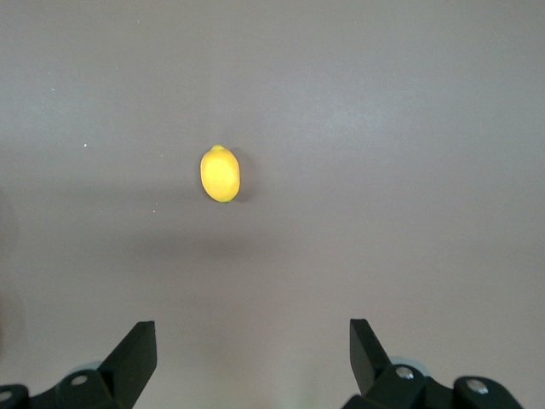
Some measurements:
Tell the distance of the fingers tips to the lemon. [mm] 365
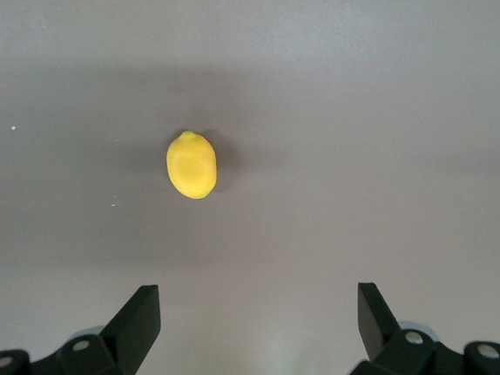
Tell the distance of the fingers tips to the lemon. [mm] 281
